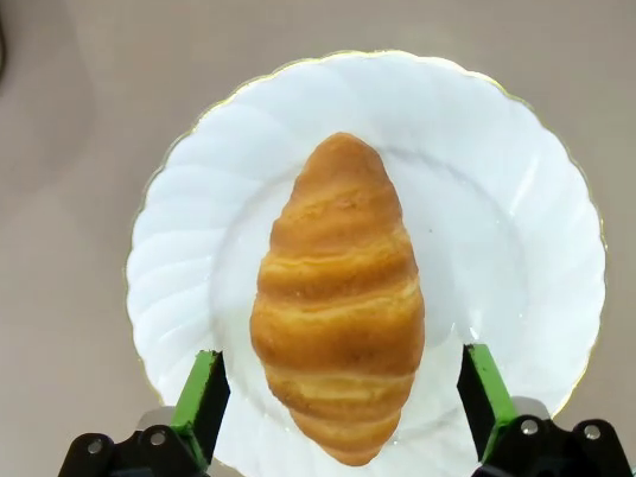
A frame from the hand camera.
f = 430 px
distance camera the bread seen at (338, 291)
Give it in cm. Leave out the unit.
14.5
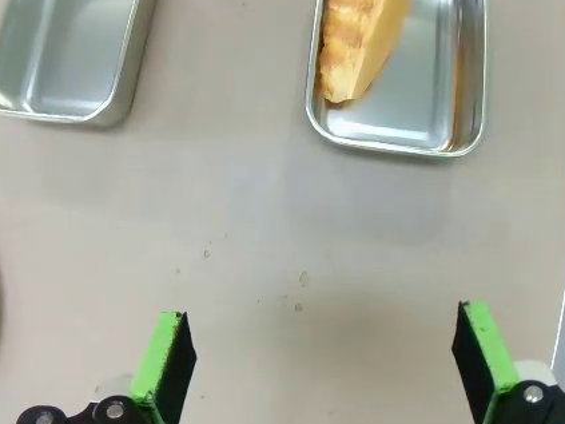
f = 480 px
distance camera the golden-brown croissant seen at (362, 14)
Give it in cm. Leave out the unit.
30.7
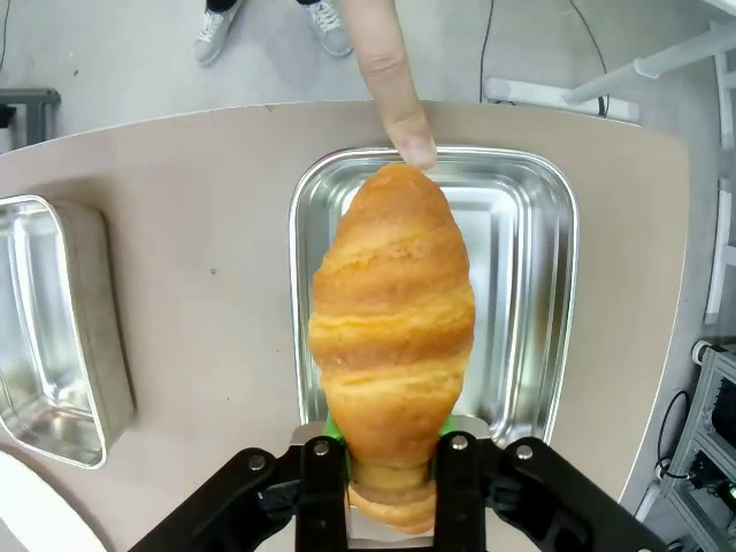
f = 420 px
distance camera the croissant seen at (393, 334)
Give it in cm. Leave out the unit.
11.2
